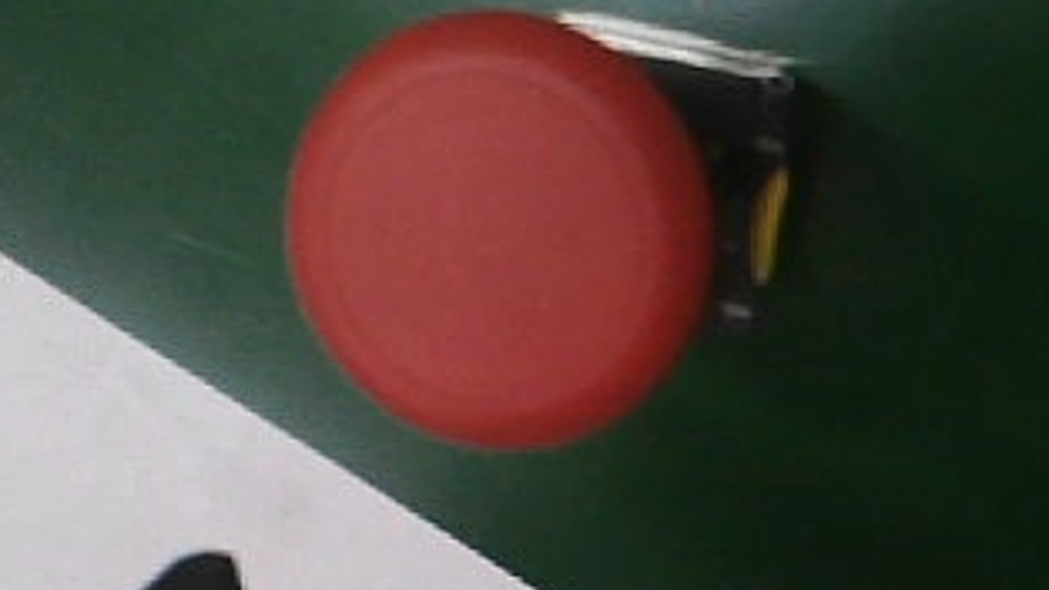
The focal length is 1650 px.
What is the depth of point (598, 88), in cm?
13.2
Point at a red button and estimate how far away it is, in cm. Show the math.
Pixel: (501, 202)
Opposite edges: (501, 15), (501, 447)
Span in pixels = 447 - 15 = 432 px
Physical span ≈ 3.6 cm
Depth = focal length × physical span / span in pixels = 1650 × 3.6 / 432 = 13.8 cm
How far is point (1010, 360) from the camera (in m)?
0.209
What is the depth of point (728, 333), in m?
0.214
